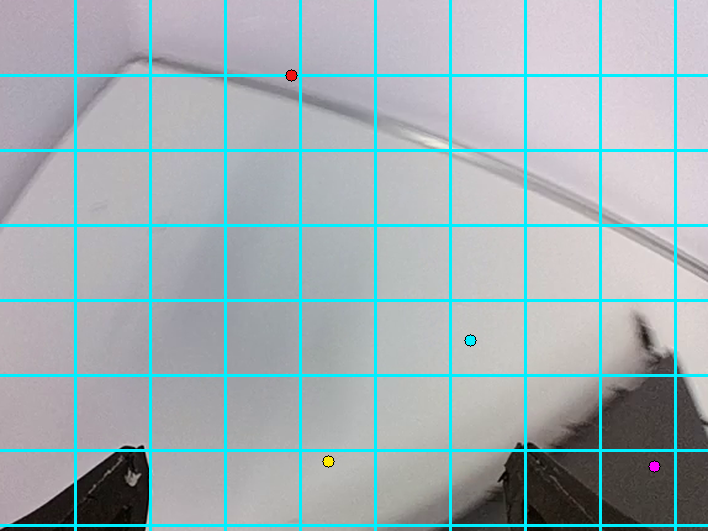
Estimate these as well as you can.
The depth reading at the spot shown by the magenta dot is 28.5 centimeters.
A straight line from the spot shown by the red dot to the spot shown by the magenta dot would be 53.9 centimeters long.
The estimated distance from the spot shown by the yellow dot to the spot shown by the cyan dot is 15.9 centimeters.
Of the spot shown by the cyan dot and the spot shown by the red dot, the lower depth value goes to the spot shown by the cyan dot.
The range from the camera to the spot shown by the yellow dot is 28.7 centimeters.
